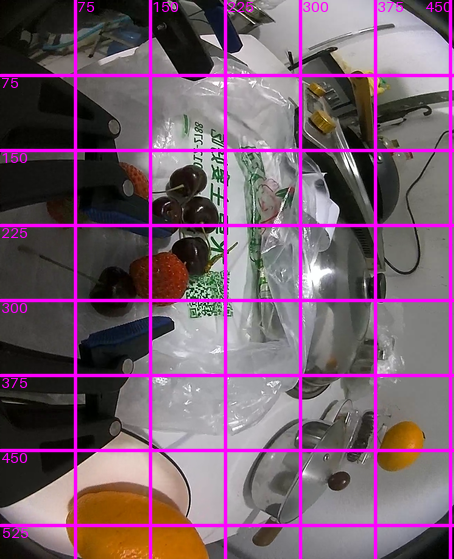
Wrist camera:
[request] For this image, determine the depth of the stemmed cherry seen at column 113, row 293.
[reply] 10.3 cm.
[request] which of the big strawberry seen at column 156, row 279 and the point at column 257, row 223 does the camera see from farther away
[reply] The point at column 257, row 223.
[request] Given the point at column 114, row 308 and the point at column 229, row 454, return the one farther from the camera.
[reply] The point at column 229, row 454.
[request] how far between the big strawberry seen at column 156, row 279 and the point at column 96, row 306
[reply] 3.7 cm.
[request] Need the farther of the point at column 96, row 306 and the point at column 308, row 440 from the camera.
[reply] The point at column 308, row 440.
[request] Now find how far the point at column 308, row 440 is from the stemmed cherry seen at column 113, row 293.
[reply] 24.3 cm.
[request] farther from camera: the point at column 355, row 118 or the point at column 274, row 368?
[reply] The point at column 355, row 118.
